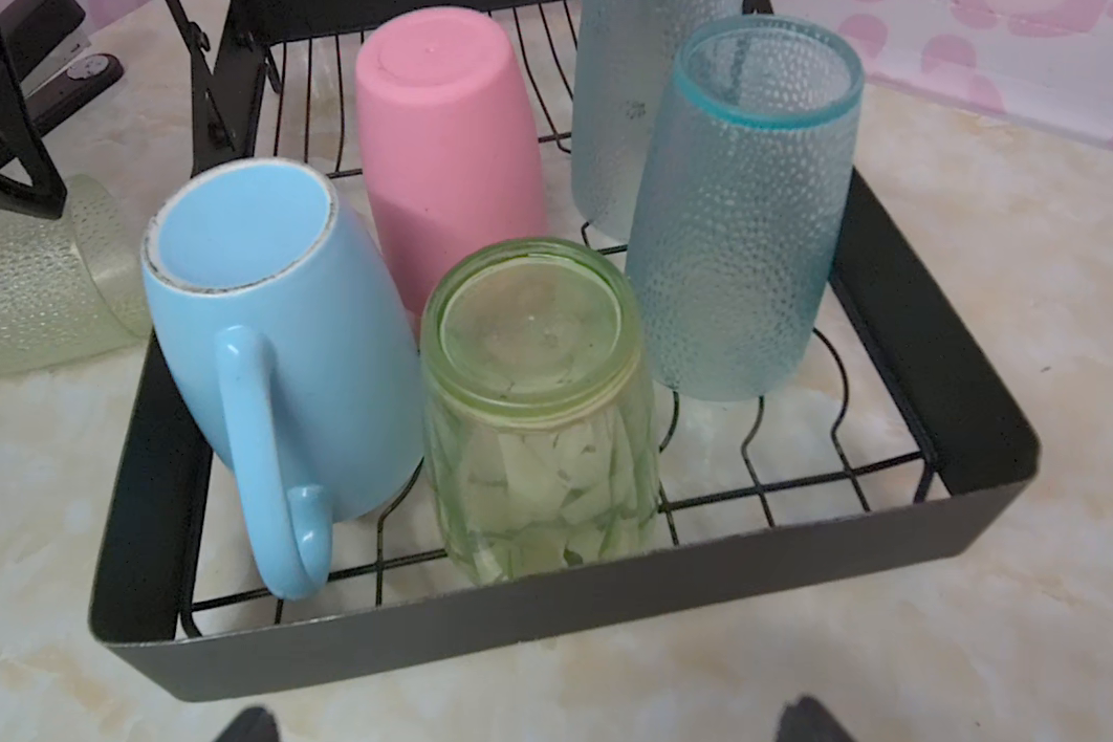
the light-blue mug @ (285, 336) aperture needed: 7 centimeters
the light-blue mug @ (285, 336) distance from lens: 20 centimeters
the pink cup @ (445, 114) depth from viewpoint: 25 centimeters
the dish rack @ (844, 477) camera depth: 27 centimeters
